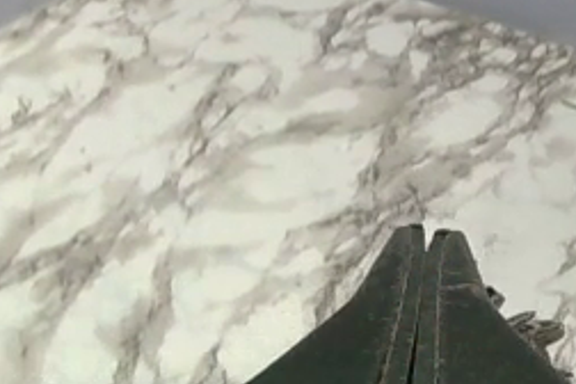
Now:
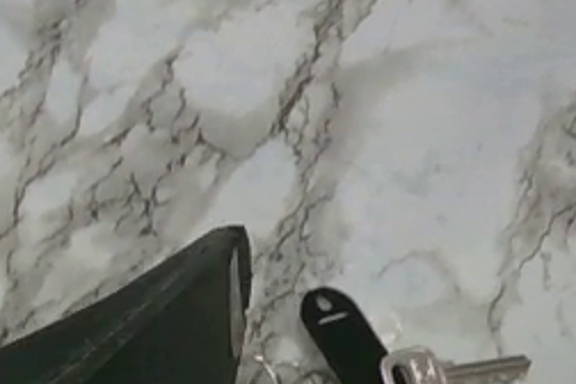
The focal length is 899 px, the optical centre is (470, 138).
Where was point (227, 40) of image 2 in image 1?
[253, 329]
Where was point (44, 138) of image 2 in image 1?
out of view
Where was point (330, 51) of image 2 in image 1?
hidden
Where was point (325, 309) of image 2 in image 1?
out of view
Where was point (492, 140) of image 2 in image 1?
hidden
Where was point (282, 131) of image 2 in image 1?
out of view
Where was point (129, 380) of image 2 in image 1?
on the gripper
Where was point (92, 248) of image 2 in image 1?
out of view
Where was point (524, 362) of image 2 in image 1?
out of view
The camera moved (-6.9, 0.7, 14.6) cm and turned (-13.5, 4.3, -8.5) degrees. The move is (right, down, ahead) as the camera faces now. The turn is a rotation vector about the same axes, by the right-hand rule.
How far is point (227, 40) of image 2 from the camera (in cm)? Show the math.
Match in image 1: (253, 329)
Lens distortion: small
Without the rotation = (253, 329) rotated by (13.5, -4.3, 8.5) degrees = (174, 78)
Shift in x = 174 - 227 = -53 px
Pixels from centre = 174 - 470 = -296 px
Depth = (focal length * move right - pixels from centre * move ahead) / shift = (899 * (-6.9) - (-296) * 14.6) / (-53) = (-6203.1 - (-4321.6)) / (-53) = -1881.5 / (-53) = 35.5 cm
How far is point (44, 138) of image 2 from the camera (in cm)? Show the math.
Match in image 1: out of view, so can't triangulate
Estimated depth ~ 31.2 cm
